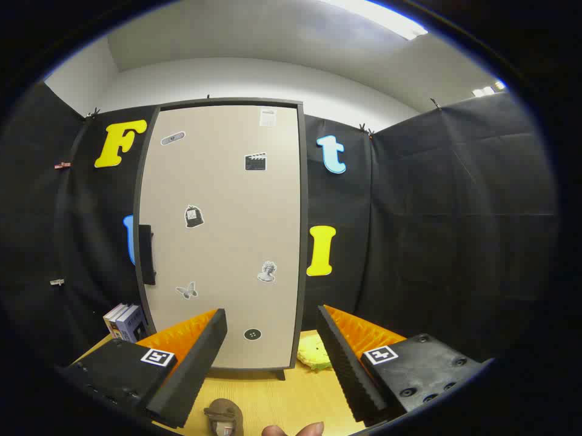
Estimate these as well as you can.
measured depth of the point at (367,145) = 44.1 inches
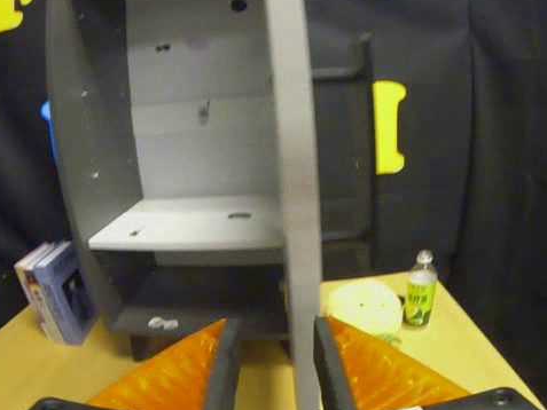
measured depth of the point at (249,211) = 27.1 inches
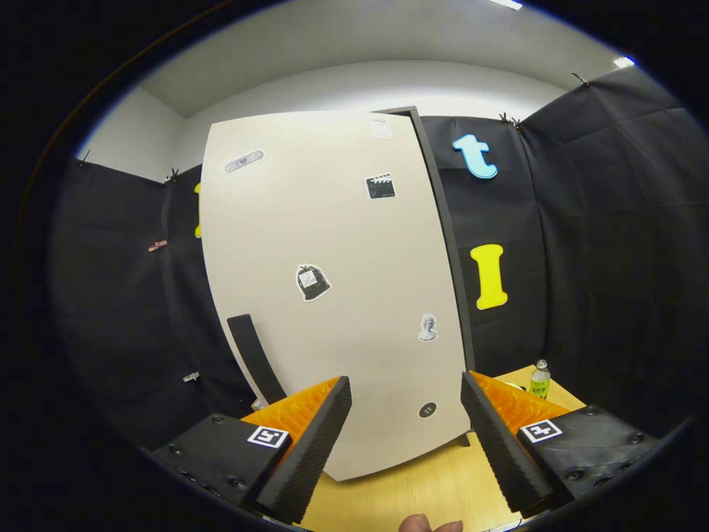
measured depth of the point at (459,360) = 13.6 inches
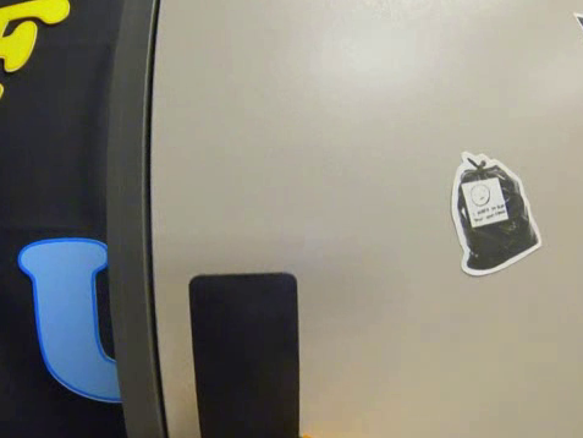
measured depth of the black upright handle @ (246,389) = 3.7 inches
